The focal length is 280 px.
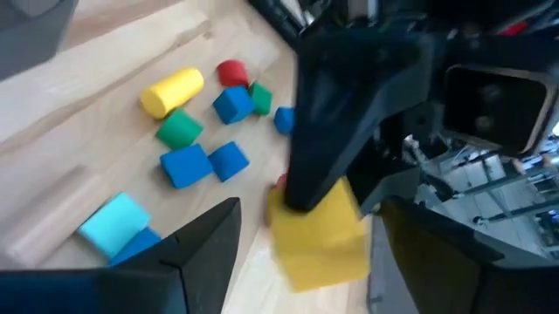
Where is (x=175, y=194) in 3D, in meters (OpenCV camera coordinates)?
(-0.093, 0.032, 0.248)

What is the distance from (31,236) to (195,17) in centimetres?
31.6

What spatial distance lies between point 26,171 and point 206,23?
0.925ft

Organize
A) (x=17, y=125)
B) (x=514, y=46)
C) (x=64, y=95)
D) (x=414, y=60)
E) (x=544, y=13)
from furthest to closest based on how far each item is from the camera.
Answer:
(x=64, y=95)
(x=17, y=125)
(x=544, y=13)
(x=514, y=46)
(x=414, y=60)

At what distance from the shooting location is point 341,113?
0.115 metres

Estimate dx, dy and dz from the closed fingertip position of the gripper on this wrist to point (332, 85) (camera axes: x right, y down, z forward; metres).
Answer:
(0.012, -0.050, 0.015)

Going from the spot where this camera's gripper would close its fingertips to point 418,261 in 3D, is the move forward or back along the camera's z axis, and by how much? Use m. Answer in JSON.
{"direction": "back", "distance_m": 0.033}

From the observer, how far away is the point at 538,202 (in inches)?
126.42

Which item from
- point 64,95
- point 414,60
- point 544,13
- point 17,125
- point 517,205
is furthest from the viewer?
point 517,205

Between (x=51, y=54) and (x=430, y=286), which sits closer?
(x=430, y=286)

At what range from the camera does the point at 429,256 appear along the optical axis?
7.2cm

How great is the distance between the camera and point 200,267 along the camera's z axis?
67 millimetres

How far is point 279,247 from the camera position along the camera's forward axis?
0.324ft

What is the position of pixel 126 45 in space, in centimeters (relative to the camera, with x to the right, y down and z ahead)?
(-15.6, -11.2, 28.0)

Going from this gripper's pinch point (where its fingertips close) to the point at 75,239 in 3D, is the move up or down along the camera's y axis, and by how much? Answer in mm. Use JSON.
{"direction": "down", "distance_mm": 36}

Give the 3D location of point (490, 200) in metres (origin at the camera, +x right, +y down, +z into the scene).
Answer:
(2.522, 0.509, 3.389)

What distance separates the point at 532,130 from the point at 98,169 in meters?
0.270

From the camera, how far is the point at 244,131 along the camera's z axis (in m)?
0.339

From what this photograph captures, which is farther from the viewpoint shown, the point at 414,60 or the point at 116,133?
the point at 116,133

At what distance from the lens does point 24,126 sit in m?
0.196

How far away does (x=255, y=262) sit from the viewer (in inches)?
10.65

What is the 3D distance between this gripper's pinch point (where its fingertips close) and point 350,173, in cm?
5.8

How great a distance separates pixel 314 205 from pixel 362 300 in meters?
0.305

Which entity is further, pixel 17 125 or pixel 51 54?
pixel 51 54

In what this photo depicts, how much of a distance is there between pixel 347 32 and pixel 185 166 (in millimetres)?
175

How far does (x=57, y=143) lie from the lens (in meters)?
0.204

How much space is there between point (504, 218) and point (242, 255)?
161.33 inches
